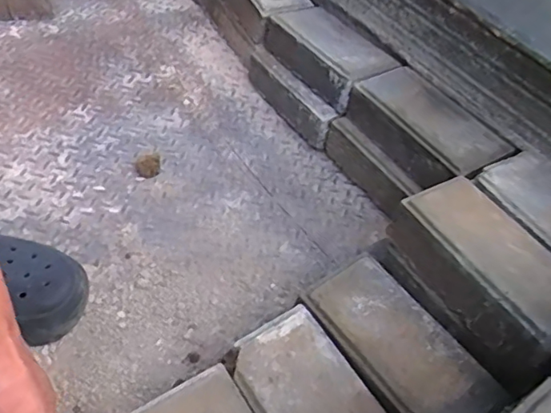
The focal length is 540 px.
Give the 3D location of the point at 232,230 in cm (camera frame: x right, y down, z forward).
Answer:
(-5.8, 3.3, 72.8)

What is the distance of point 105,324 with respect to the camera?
59.8 cm

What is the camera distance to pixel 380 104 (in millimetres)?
735

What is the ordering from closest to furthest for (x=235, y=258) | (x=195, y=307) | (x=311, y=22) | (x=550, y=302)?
(x=550, y=302)
(x=195, y=307)
(x=235, y=258)
(x=311, y=22)

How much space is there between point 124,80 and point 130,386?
1.722 ft

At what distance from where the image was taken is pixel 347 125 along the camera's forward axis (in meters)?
0.792

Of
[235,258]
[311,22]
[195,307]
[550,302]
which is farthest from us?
[311,22]

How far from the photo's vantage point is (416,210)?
1.924ft

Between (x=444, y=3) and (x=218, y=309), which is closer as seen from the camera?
(x=218, y=309)

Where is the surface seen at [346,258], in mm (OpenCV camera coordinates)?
(92, 67, 701)

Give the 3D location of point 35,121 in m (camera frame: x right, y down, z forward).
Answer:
(-0.358, -0.127, 0.797)

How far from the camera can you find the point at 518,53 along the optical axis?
67.2 cm

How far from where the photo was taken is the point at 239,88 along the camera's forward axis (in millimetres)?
914

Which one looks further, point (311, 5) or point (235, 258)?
point (311, 5)

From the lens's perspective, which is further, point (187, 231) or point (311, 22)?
point (311, 22)

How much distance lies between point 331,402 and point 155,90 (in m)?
0.584

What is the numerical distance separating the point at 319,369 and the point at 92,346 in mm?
250

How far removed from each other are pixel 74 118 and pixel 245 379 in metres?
0.514

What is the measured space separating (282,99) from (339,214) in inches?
8.61

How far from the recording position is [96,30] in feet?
3.005

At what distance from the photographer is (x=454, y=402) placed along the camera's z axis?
516 millimetres

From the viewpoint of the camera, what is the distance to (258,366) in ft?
1.661

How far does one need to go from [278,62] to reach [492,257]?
1.564 ft
